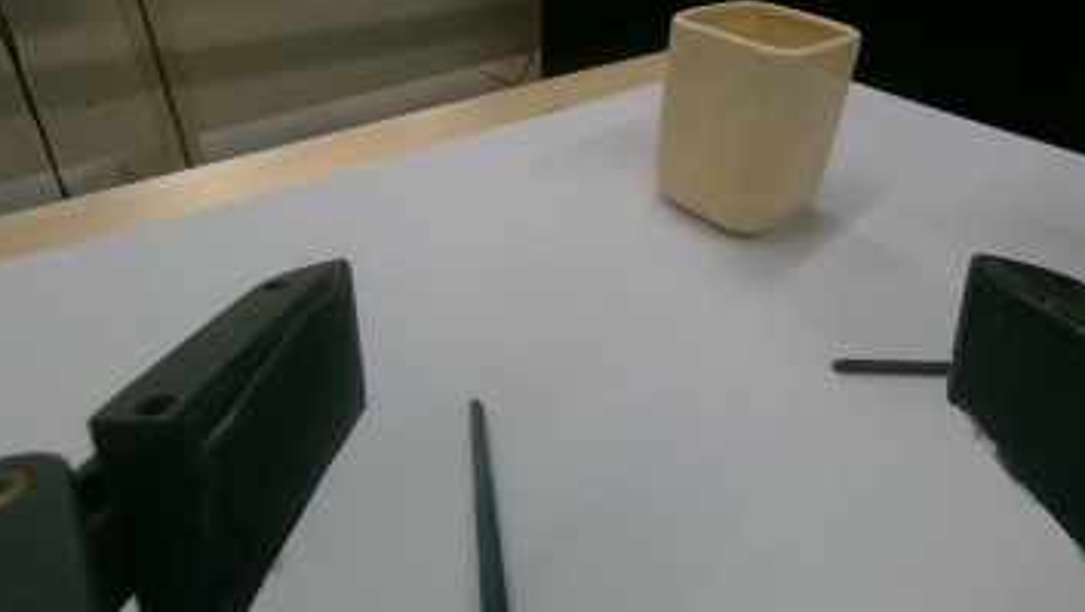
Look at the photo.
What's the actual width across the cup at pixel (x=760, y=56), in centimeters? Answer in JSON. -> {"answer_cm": 9.6}
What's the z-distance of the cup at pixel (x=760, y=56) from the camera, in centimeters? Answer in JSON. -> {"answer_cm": 32.3}
